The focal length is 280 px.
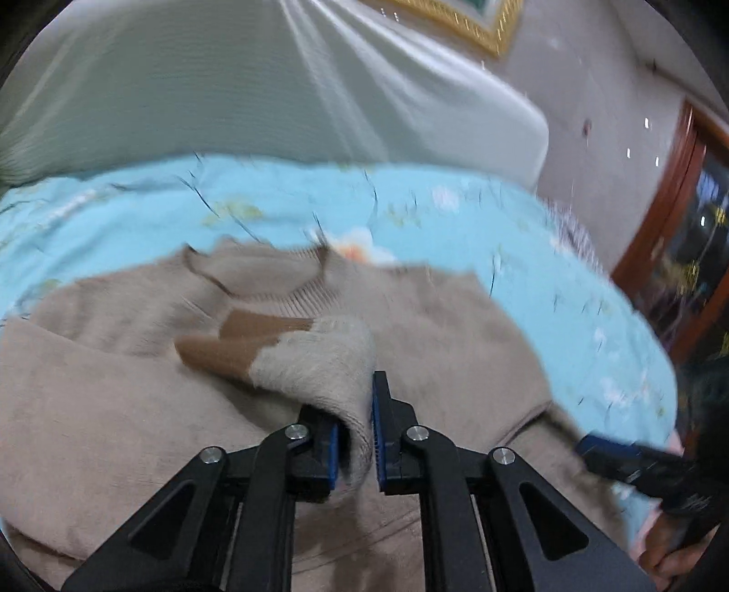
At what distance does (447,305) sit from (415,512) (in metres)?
0.20

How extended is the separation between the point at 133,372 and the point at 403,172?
0.49 meters

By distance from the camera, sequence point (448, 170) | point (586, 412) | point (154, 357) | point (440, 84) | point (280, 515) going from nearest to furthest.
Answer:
1. point (280, 515)
2. point (154, 357)
3. point (586, 412)
4. point (440, 84)
5. point (448, 170)

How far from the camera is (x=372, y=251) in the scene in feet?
1.02

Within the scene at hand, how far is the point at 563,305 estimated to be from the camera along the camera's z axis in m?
0.36

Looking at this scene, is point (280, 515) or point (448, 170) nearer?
point (280, 515)

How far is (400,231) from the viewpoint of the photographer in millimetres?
351

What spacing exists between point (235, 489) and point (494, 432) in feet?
0.65

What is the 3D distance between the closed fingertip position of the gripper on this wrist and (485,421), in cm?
13.9

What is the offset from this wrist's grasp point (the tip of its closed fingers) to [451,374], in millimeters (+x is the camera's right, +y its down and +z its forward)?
(81, 26, 96)

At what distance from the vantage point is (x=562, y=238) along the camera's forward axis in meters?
0.58

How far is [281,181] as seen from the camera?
1.087 feet

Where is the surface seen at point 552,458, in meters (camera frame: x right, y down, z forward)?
(0.177, 0.141, 0.180)

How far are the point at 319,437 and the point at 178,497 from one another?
50 millimetres

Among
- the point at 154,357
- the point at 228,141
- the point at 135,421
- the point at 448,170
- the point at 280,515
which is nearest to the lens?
the point at 280,515

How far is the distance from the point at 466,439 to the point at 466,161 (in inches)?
23.32

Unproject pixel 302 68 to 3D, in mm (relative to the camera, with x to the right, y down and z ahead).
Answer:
(-77, -323, 280)

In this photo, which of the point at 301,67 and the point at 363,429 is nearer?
the point at 363,429

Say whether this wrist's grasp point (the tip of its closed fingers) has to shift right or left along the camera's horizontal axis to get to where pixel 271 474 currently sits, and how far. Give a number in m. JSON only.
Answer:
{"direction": "left", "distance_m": 0.023}

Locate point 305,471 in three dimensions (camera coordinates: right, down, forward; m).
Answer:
(-0.015, 0.048, 0.069)

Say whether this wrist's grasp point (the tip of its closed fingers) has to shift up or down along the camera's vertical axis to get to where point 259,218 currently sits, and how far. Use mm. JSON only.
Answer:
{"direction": "up", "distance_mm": 125}

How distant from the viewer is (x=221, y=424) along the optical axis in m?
0.14

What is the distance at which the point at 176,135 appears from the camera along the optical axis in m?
0.25

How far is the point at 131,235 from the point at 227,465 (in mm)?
266

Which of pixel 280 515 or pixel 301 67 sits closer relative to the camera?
pixel 280 515

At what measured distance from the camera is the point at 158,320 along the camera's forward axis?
18.3cm

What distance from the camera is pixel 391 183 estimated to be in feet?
1.39
